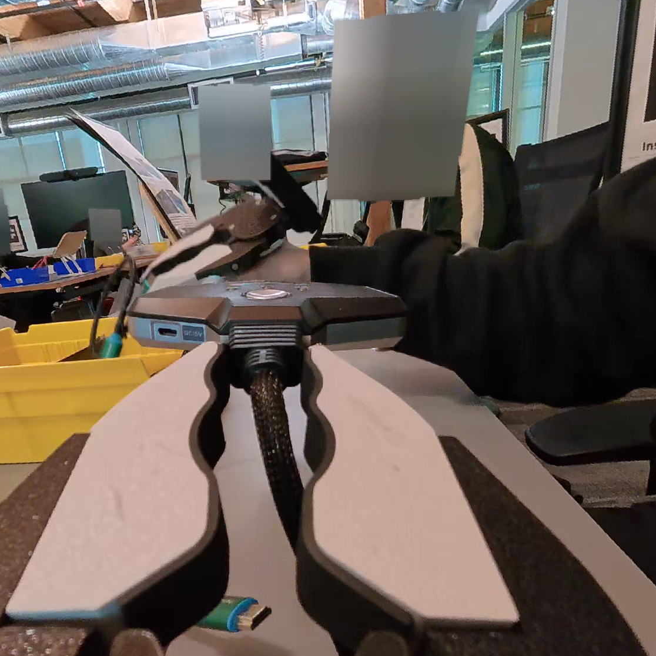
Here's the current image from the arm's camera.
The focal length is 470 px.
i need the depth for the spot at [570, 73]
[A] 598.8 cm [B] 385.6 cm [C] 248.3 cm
[B]

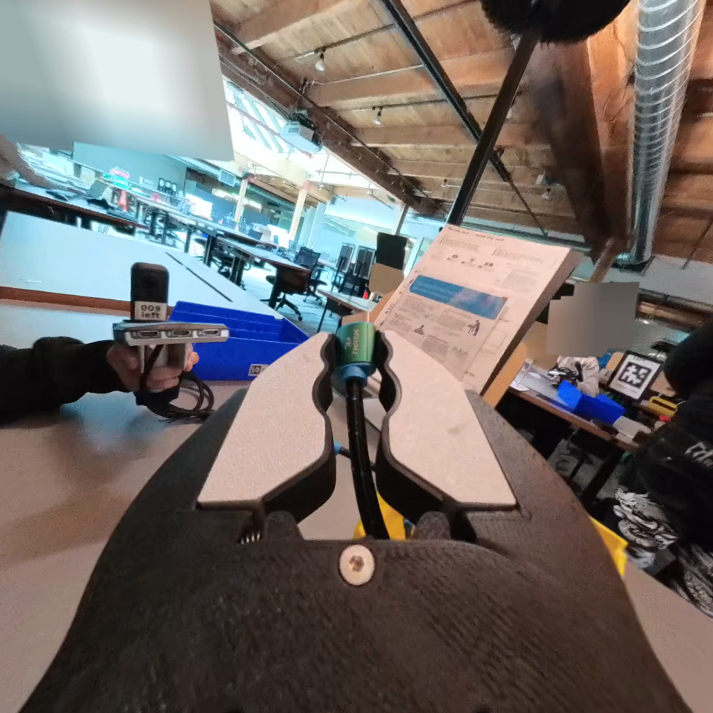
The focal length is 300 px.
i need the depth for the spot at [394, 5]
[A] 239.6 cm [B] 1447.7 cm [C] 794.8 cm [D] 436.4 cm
[A]

